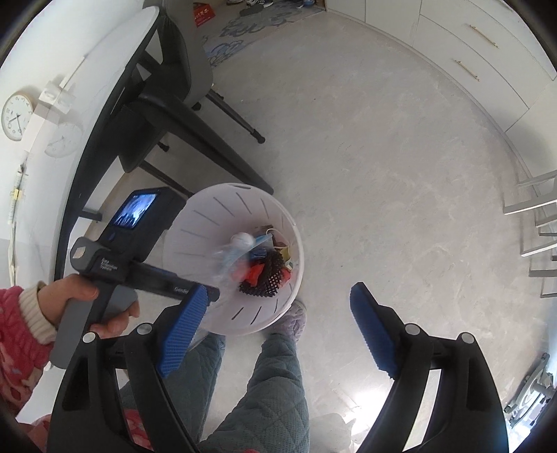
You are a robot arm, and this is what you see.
Find the distance between the spot at pixel (219,261) and the spot at pixel (368,146). I need it in m.
0.754 metres
Assess if the spot at pixel (398,336) is at a larger distance from the camera than the spot at pixel (219,261).
no
I want to know how far the spot at pixel (354,377) is from the camera. I need it in m.
0.687 metres
depth from camera for the spot at pixel (149,328)
I need it in m.
0.071 metres
